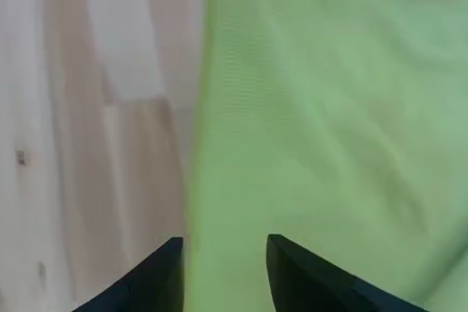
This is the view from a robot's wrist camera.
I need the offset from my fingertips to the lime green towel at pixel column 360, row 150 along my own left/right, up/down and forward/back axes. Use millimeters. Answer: It's 102 millimetres right, 5 millimetres up and 125 millimetres forward.
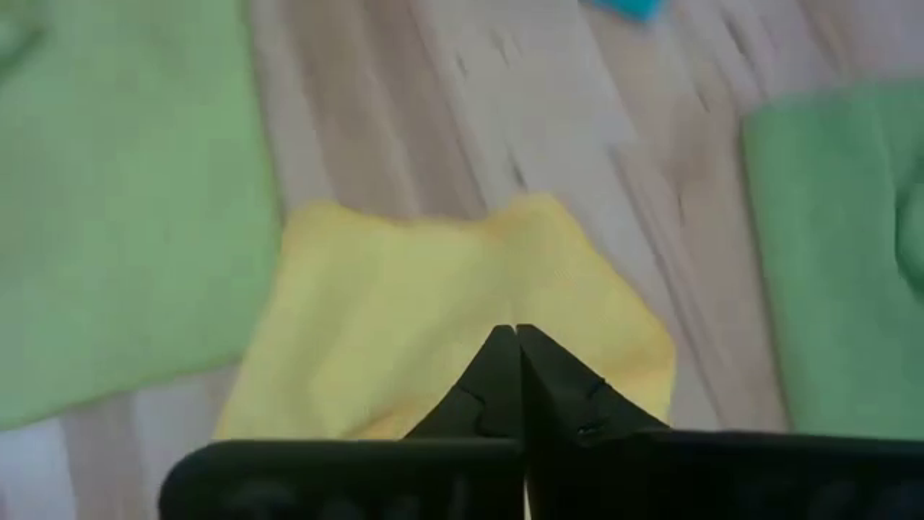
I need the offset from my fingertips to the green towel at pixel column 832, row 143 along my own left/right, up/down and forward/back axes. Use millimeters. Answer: It's 182 millimetres right, 29 millimetres up and 156 millimetres forward.
